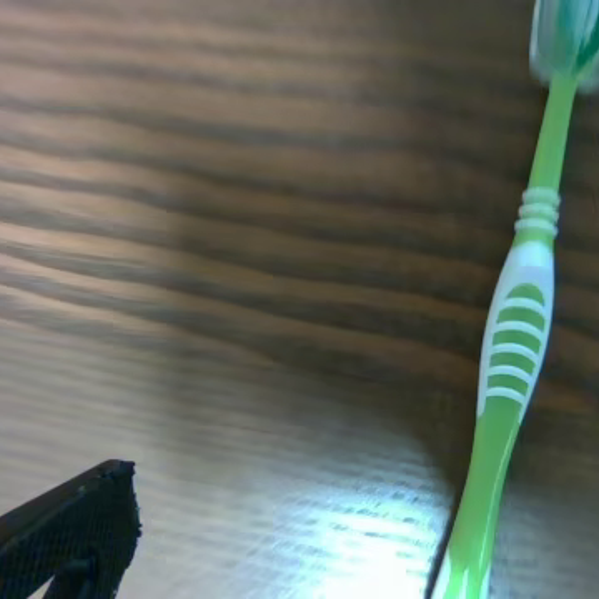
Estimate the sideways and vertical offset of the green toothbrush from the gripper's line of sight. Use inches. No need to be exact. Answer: 2 inches right, 3 inches up
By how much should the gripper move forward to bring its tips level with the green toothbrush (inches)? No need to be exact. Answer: 2 inches
